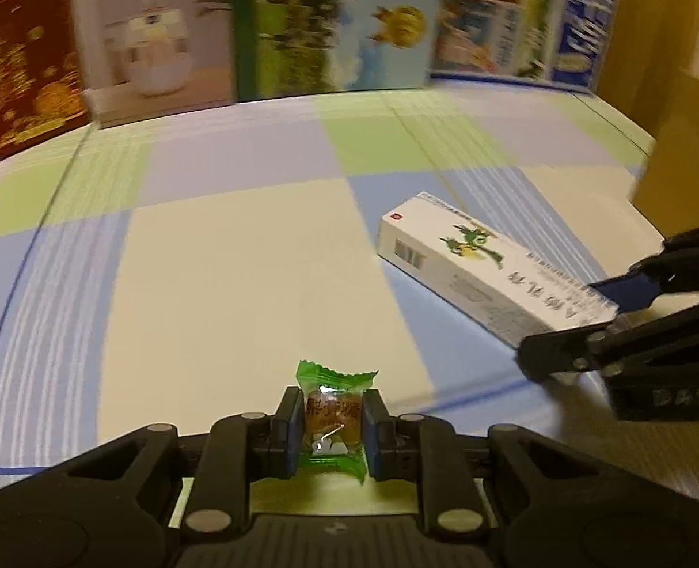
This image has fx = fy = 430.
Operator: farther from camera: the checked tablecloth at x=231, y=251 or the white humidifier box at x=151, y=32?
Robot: The white humidifier box
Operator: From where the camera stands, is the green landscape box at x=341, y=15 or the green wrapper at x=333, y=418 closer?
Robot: The green wrapper
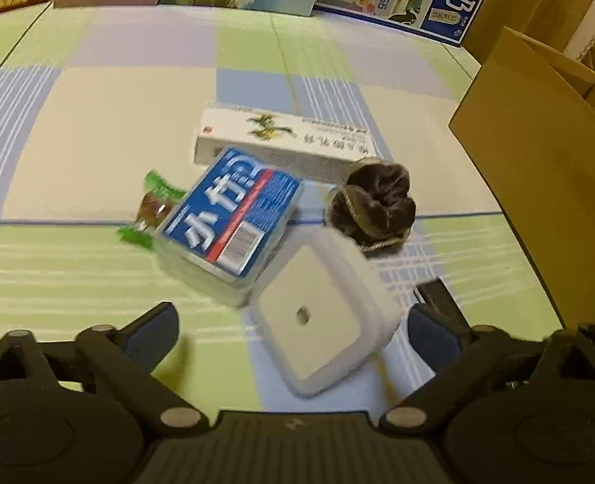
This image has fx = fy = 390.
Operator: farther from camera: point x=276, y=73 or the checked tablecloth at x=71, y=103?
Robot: Point x=276, y=73
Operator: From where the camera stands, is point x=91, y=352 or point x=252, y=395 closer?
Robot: Point x=91, y=352
